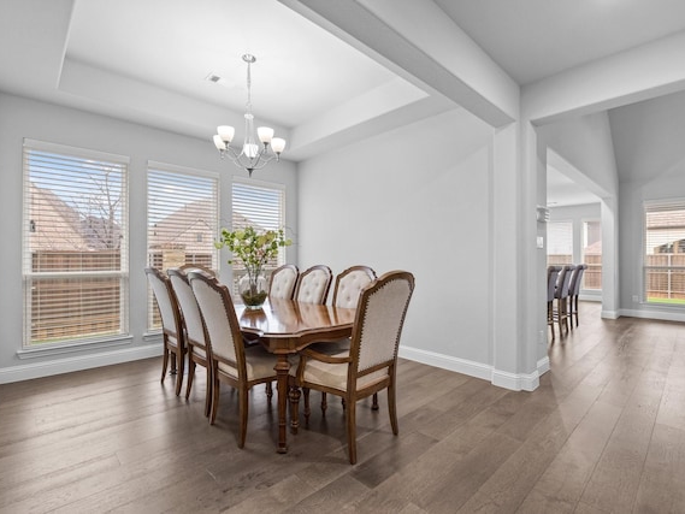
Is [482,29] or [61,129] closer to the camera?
[482,29]

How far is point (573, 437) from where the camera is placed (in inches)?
92.9

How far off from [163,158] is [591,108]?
14.5ft

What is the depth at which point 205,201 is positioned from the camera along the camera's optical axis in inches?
191

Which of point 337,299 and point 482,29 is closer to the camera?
point 482,29

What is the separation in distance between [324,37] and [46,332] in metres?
3.84

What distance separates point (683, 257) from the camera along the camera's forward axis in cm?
662

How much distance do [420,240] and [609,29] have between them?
237 cm

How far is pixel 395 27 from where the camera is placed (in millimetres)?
2047

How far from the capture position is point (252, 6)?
8.80 ft

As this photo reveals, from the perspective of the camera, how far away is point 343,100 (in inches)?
170

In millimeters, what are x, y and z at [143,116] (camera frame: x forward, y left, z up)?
(4051, 2133, 1515)

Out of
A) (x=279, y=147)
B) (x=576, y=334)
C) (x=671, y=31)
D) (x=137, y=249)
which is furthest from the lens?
(x=576, y=334)

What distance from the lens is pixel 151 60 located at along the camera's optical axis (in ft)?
11.4

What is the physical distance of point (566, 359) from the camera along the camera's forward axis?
4.15 m

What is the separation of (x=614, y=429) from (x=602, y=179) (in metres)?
4.89

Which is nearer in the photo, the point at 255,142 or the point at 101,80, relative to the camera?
the point at 101,80

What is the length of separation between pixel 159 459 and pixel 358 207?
3.55m

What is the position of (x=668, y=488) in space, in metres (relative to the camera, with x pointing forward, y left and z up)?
(1.83, -1.64, -1.16)

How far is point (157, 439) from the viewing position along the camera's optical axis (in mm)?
2393

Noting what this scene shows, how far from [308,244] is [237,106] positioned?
85.1 inches

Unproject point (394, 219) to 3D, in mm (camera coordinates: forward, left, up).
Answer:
(4483, -628, 451)

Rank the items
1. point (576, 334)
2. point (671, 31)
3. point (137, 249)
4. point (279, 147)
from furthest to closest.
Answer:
point (576, 334) → point (137, 249) → point (279, 147) → point (671, 31)
